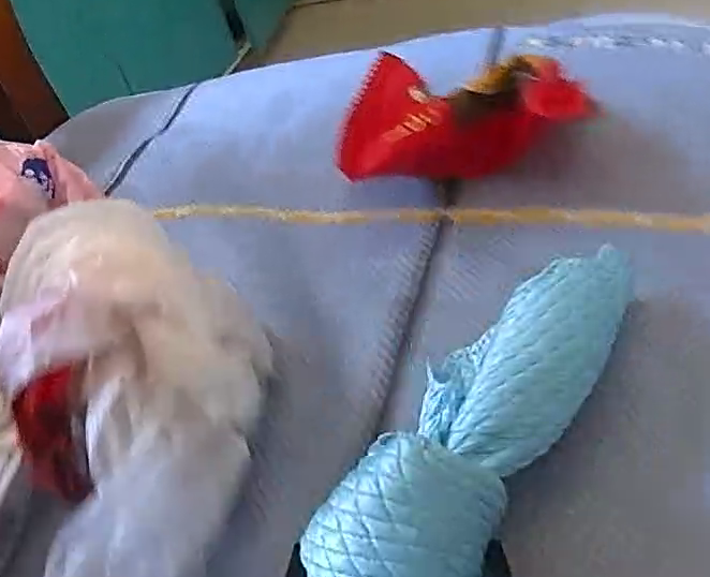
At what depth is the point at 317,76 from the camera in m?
0.31

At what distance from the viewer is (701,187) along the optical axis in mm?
187

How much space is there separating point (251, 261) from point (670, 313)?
131mm

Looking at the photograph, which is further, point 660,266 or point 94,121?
point 94,121

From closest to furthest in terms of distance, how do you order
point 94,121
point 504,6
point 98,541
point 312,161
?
point 98,541 → point 312,161 → point 94,121 → point 504,6

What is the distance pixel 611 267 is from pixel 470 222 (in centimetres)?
6.7

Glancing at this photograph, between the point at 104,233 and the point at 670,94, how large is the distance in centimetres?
20.6

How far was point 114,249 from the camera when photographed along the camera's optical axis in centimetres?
13.6

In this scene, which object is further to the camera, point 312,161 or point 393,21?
point 393,21

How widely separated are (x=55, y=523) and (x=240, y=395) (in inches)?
3.06

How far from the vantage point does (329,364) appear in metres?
0.18

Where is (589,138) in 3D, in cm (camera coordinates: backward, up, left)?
(-21.8, 5.5, -8.1)

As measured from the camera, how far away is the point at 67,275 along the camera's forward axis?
0.13 m

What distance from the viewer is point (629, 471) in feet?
0.43

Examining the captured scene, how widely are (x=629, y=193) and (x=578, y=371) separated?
3.62 inches

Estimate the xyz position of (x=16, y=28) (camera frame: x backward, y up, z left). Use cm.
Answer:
(-33.6, 16.2, 20.1)

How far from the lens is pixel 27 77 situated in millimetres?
347

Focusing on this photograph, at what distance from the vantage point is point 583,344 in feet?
0.42

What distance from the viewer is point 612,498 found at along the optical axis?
12.7 cm

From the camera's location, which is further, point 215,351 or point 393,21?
point 393,21

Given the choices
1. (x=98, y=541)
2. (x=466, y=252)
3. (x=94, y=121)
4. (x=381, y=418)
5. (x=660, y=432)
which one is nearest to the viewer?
(x=98, y=541)

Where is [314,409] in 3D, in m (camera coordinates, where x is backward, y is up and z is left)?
(-0.166, -0.030, 0.010)
